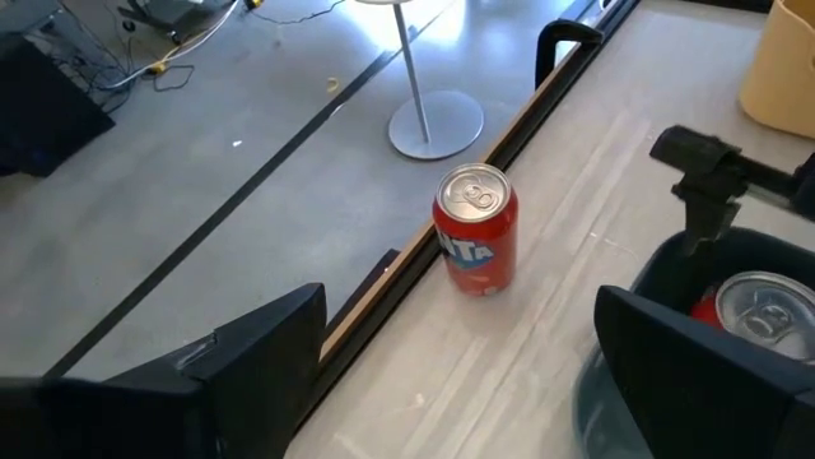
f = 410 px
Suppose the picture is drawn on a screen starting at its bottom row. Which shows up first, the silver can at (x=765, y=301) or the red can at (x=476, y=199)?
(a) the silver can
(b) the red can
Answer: (a) the silver can
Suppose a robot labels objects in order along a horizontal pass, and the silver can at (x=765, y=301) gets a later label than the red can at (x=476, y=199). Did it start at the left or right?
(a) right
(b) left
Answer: (b) left
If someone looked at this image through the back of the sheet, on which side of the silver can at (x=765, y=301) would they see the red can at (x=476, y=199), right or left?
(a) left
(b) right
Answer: (b) right
